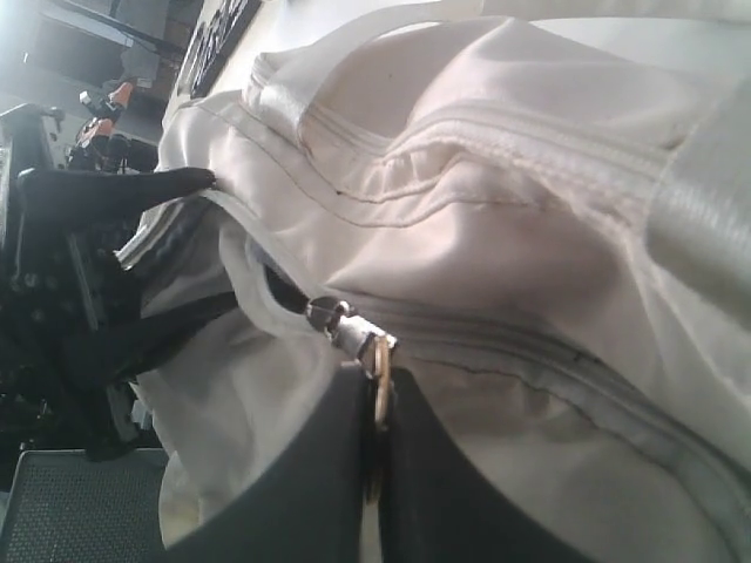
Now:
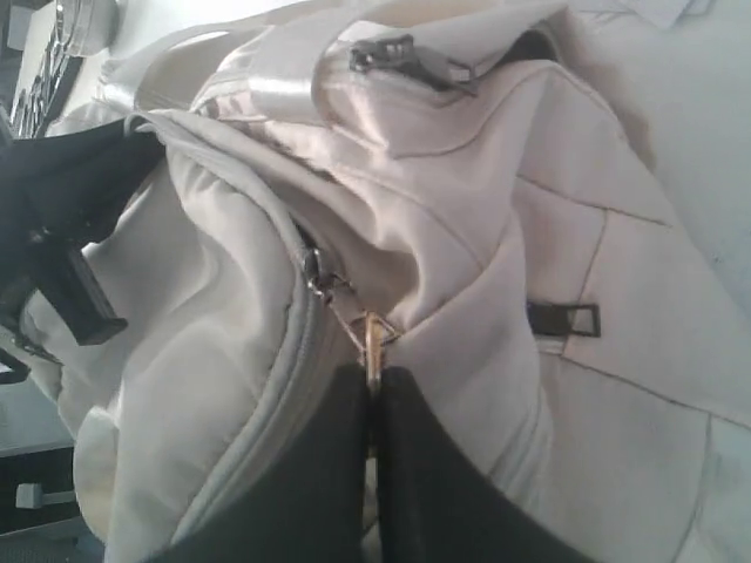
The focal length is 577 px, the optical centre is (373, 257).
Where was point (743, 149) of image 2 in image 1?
out of view
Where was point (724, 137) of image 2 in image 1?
out of view
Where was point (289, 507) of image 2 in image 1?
on the gripper
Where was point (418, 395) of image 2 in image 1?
on the gripper
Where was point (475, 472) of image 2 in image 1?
on the gripper
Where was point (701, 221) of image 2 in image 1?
out of view
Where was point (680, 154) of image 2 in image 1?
out of view
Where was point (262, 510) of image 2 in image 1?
on the gripper
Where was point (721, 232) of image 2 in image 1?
out of view
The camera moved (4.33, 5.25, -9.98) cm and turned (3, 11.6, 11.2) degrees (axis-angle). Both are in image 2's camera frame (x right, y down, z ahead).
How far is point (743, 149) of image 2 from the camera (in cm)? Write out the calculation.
Match in image 1: out of view, so can't triangulate
Depth by eye ~ 21.2 cm
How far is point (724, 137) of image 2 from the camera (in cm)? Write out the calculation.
Match in image 1: out of view, so can't triangulate
Depth by eye ~ 21.8 cm
